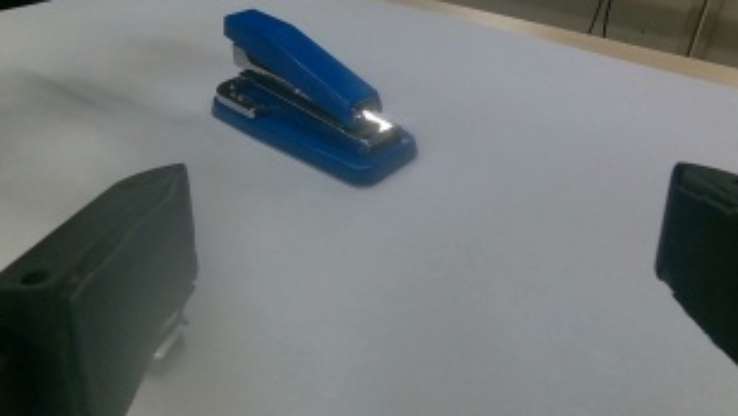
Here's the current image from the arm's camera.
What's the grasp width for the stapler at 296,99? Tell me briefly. That'd be about 2.3 in.
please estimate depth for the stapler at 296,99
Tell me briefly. Roughly 11.6 in.
